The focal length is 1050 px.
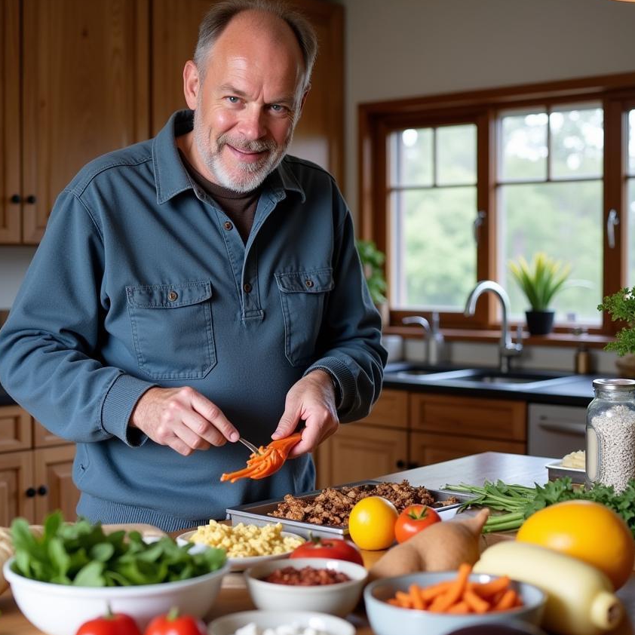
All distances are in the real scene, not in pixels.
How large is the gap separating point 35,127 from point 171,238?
6.84 feet

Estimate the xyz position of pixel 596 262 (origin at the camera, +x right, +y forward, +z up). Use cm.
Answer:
(122, 460, 24)

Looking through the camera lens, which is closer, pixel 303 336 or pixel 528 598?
pixel 528 598

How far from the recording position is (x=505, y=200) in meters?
4.89

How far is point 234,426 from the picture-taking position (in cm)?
207

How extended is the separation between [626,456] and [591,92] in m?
2.90

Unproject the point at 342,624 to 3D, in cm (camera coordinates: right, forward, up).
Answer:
(3, 116, -34)

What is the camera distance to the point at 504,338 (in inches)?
181

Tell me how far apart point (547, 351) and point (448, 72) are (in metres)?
1.36

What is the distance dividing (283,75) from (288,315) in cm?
49

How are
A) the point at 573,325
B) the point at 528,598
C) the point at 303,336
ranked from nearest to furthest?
the point at 528,598 < the point at 303,336 < the point at 573,325

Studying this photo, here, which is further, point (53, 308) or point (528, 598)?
point (53, 308)

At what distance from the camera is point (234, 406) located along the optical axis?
2.07m

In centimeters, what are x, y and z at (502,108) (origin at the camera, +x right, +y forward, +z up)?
(85, 480, 95)

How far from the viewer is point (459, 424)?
4.13m

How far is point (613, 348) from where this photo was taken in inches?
79.4

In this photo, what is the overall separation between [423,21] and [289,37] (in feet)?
9.87

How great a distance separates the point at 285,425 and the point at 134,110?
267 cm

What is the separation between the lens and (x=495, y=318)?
490 centimetres

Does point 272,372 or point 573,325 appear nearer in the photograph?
point 272,372

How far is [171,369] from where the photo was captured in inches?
80.4

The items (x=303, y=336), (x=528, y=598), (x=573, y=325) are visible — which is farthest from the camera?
(x=573, y=325)

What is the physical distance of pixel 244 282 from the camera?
212 centimetres
